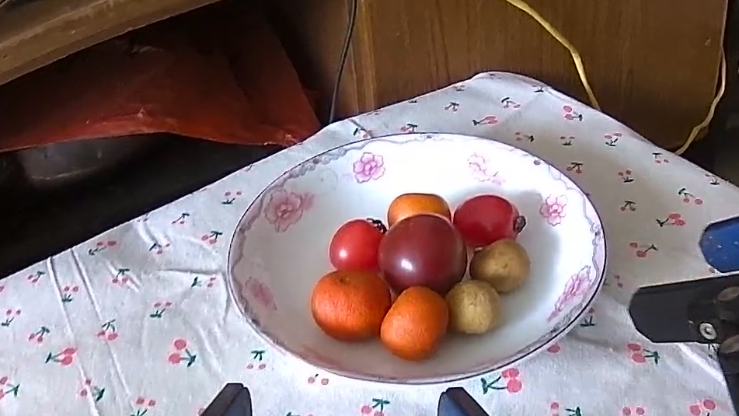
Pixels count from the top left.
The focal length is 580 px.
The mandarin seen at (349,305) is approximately 34 mm in width.
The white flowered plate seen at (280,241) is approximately 173 mm in width.
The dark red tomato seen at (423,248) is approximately 38 mm in width.
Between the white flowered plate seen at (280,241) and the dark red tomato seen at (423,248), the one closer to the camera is the dark red tomato.
